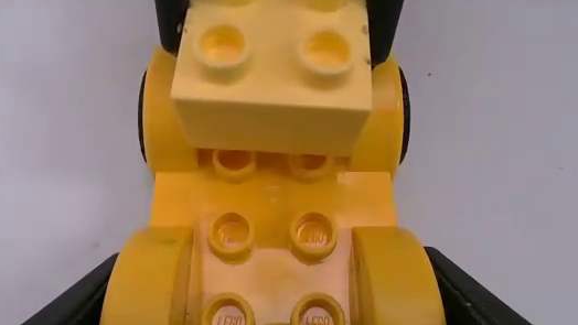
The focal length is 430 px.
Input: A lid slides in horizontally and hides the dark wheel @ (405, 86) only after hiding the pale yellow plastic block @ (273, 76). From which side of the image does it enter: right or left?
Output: Left
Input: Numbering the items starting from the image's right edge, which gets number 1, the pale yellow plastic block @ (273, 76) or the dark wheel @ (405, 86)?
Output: The dark wheel
